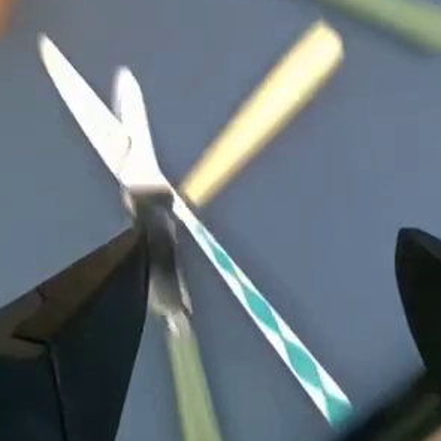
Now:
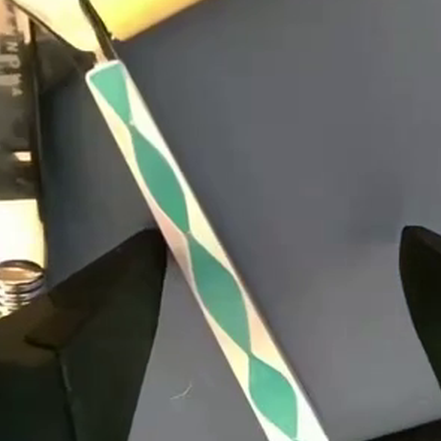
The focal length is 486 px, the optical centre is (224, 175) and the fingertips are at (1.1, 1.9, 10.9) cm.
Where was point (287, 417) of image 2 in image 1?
[313, 376]
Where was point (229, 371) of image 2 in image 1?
[272, 347]
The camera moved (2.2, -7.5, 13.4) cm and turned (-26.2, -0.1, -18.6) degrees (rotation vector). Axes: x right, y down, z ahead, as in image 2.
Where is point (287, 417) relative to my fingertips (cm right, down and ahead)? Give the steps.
Match in image 1: (313, 376)
Lens distortion: small
Corrected for the turn = (313, 376) rotated by (26.2, 0.1, 18.6) degrees = (278, 163)
Parallax in y = 163 − 417 = -254 px
Pixels from centre = 163 − 175 = -12 px
Depth = (focal length × move down − pixels from centre × move ahead) ÷ parallax = (486 × (-7.5) − (-12) × 13.4) ÷ (-254) = (-3645 − (-160.8)) ÷ (-254) = -3484.2 ÷ (-254) = 13.7 cm
Right of the camera = (x − centre x) × depth ÷ focal length = (287 − 224) × 13.7 ÷ 486 = 1.8 cm
Down from the camera = (y − centre y) × depth ÷ focal length = (417 − 175) × 13.7 ÷ 486 = 6.8 cm
From the fingertips = (right, down, depth) − fingertips = (1.8, 6.8, 13.7) − (1.1, 1.9, 10.9) = (0.7, 4.9, 2.8) cm
Between the fingers? no
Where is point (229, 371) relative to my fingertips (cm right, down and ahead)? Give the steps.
Match in image 1: (272, 347)
Lens distortion: small
Corrected for the turn = (272, 347) rotated by (26.2, 0.1, 18.6) degrees = (251, 128)
Parallax in y = 128 − 371 = -243 px
Pixels from centre = 128 − 175 = -47 px
Depth = (focal length × move down − pixels from centre × move ahead) ÷ parallax = (486 × (-7.5) − (-47) × 13.4) ÷ (-243) = (-3645 − (-629.8)) ÷ (-243) = -3015.2 ÷ (-243) = 12.4 cm
Right of the camera = (x − centre x) × depth ÷ focal length = (229 − 224) × 12.4 ÷ 486 = 0.1 cm
Down from the camera = (y − centre y) × depth ÷ focal length = (371 − 175) × 12.4 ÷ 486 = 5.0 cm
From the fingertips = (right, down, depth) − fingertips = (0.1, 5.0, 12.4) − (1.1, 1.9, 10.9) = (-1.0, 3.1, 1.5) cm
Between the fingers? no
